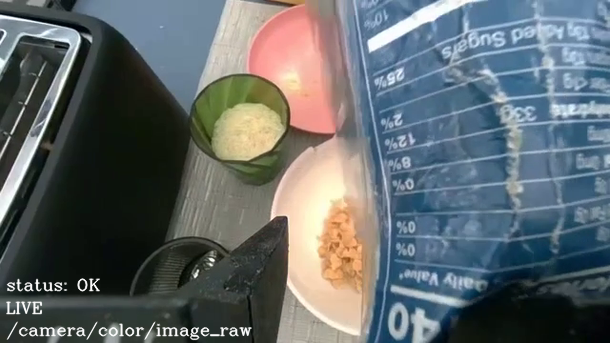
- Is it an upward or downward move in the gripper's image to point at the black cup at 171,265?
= down
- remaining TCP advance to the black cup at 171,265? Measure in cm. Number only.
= 12
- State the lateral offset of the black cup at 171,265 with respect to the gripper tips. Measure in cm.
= 13 to the left
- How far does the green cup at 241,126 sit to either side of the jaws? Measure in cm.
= 8 to the left
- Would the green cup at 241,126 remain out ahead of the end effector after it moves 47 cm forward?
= Nope
